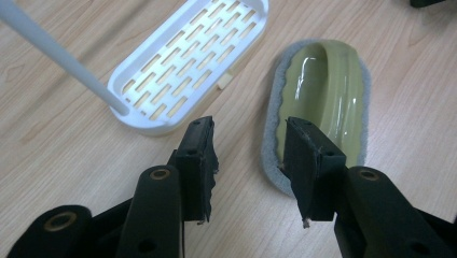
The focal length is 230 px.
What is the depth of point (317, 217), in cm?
8.1
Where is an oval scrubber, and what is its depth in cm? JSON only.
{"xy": [321, 83], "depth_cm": 16.6}
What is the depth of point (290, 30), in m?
0.23
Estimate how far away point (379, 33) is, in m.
0.23
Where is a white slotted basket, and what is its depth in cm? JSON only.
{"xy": [170, 72], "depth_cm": 20.3}
